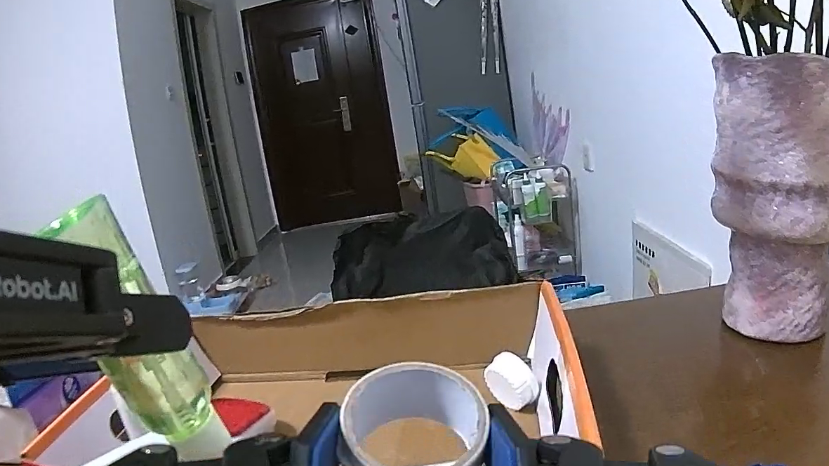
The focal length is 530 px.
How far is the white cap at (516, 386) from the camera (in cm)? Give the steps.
True size ≈ 4.2 cm
Endpoints: (491, 361), (534, 404)
Size in pixels = sqrt((534 - 491)^2 + (404 - 361)^2) = 61 px
Distance from the camera = focal length * true size / size in pixels = 530 * 4.2 / 61 = 36.5 cm
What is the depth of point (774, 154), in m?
0.308
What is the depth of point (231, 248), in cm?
366.6
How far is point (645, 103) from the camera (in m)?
1.117
